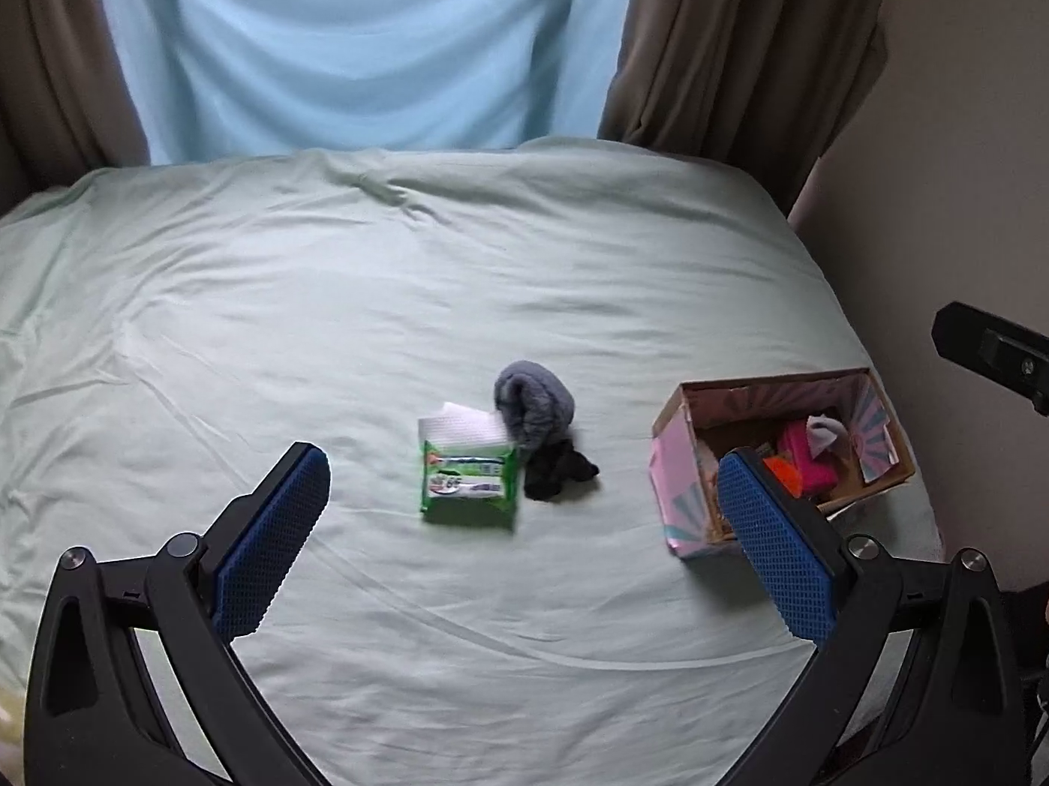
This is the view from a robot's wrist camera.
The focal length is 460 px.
The position of the green wipes pack located at <468, 478>, relative to the grey fuzzy roll located at <533, 410> in the camera's left/right, up/down and forward/back directions, is 7.0 centimeters to the left, 7.0 centimeters down and 3.0 centimeters back.
In the camera's frame, moving the black cloth located at <557, 470> to where the grey fuzzy roll located at <533, 410> is takes 2.8 centimeters to the left, 7.2 centimeters up and 0.3 centimeters back.
